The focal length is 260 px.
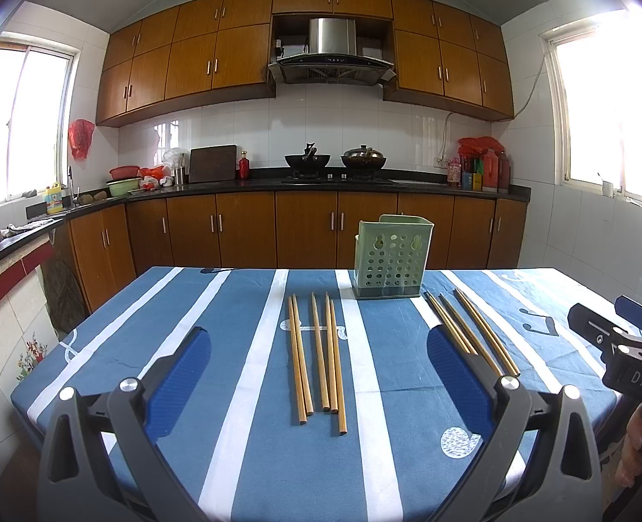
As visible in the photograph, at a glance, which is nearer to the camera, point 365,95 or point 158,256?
point 158,256

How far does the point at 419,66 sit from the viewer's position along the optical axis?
1.446 metres

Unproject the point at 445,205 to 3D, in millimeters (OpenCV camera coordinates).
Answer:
(847, -374, 1605)

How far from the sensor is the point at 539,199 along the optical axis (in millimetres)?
1458

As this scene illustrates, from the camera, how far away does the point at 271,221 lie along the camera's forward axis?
1609mm

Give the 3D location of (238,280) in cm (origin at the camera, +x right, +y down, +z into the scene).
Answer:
(-17.7, 4.2, 54.4)

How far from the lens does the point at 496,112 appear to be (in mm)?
1565

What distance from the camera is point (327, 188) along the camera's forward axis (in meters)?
1.553

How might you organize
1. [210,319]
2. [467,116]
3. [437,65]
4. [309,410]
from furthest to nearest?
[467,116], [437,65], [210,319], [309,410]

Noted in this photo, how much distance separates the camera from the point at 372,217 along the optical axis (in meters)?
1.625

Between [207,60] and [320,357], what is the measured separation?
2100 mm

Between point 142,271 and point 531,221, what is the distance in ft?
10.253

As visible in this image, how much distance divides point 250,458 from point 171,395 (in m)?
0.167

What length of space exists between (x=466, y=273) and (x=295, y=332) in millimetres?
477

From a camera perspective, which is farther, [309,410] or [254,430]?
[309,410]

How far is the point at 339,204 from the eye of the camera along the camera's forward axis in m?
1.591

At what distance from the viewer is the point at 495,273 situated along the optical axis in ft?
1.964
